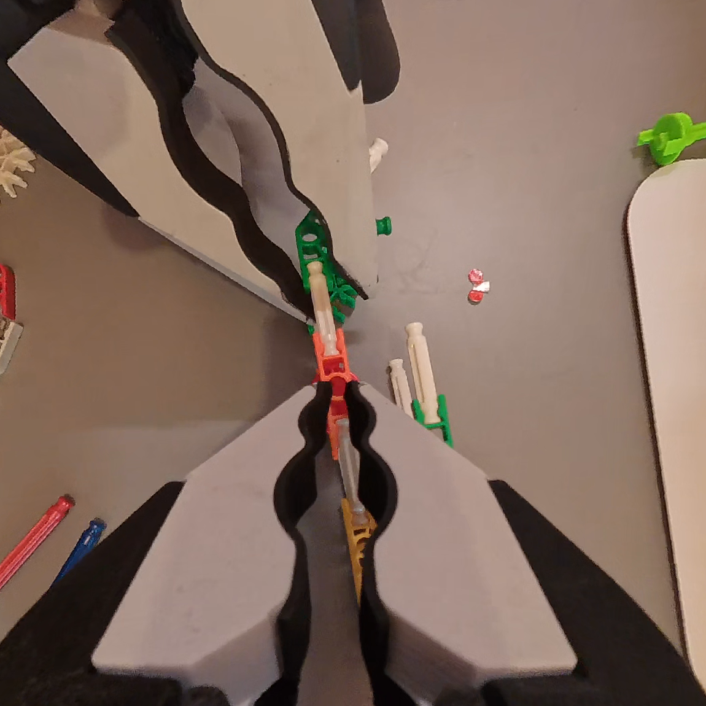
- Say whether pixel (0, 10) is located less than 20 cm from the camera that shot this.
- yes
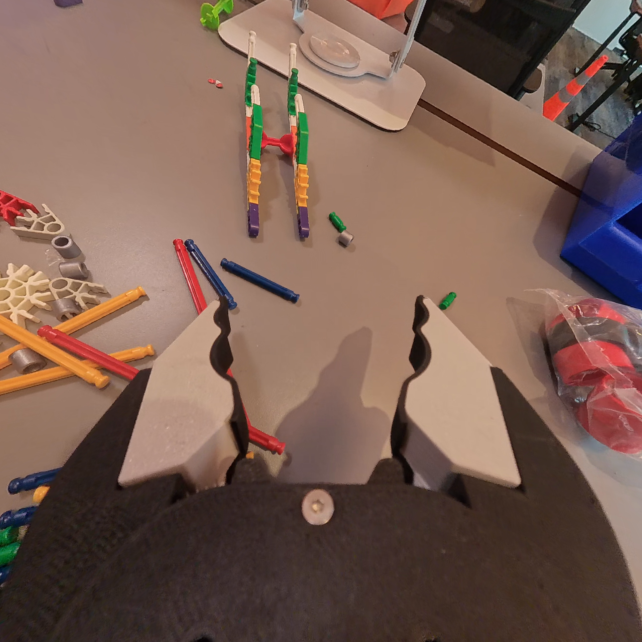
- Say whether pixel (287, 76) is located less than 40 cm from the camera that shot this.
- yes
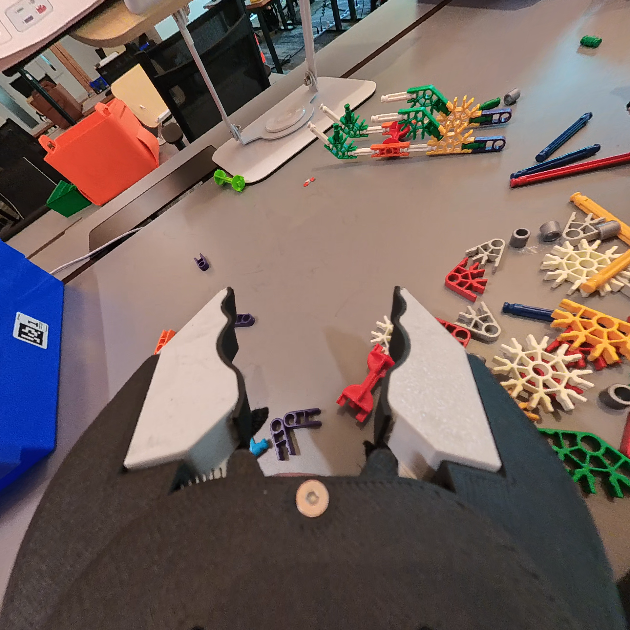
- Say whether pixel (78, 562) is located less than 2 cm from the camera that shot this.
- no
